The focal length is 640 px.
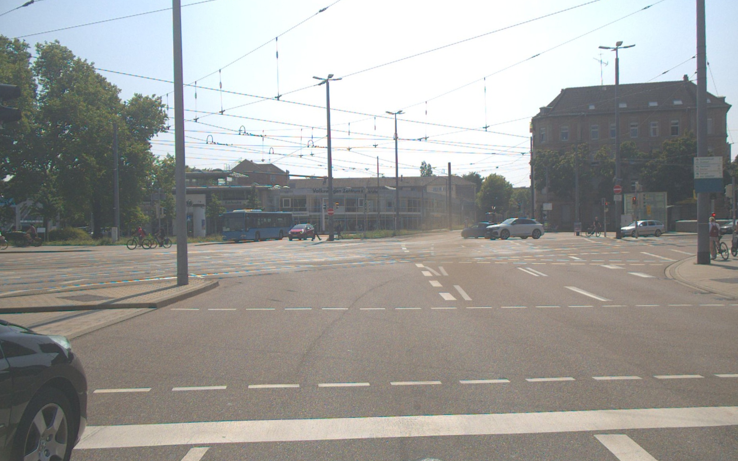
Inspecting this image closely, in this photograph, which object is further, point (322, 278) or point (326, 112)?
point (326, 112)

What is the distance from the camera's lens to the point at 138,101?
79.4m

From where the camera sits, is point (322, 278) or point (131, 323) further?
point (322, 278)

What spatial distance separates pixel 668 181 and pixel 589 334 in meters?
76.6

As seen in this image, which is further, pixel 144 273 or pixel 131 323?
pixel 144 273

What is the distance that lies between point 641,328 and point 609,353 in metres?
2.36

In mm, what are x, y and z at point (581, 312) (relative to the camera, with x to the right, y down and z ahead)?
(3856, 1419, 11615)

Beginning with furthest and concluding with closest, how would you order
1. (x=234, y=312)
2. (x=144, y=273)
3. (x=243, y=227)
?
(x=243, y=227) > (x=144, y=273) > (x=234, y=312)

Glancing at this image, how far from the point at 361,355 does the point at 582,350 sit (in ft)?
9.18

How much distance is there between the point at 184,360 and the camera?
7346mm

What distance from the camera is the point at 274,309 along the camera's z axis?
11853mm

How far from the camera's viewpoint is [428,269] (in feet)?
69.2

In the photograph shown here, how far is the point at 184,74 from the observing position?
15.3 m

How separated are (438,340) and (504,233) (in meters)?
43.5

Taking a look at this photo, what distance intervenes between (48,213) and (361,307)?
51179 millimetres

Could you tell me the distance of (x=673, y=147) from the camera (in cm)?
7781

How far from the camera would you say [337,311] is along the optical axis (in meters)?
11.7

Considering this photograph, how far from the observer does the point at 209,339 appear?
8.72 m

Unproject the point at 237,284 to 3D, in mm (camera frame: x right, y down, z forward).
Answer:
(-3420, 1328, 16746)

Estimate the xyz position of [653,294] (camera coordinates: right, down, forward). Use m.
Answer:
(6.62, 1.41, 14.88)

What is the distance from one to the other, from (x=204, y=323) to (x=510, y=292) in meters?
7.56

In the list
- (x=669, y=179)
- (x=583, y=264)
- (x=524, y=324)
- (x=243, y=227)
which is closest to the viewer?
(x=524, y=324)

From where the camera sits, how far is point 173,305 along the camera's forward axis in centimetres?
1241
